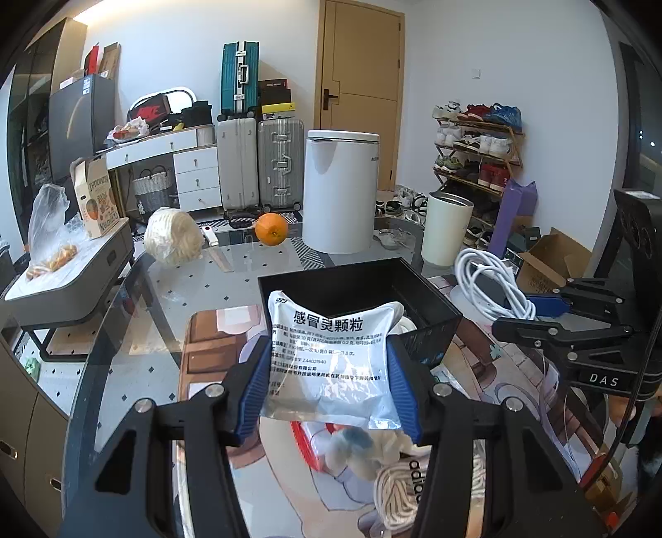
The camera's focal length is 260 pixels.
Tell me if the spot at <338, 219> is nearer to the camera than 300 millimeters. no
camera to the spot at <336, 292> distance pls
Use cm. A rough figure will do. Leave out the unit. 30
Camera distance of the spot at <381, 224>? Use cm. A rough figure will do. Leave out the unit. 62
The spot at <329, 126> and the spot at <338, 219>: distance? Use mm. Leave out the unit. 2149
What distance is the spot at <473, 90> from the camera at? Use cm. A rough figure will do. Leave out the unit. 133
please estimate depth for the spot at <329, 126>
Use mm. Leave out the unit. 2136
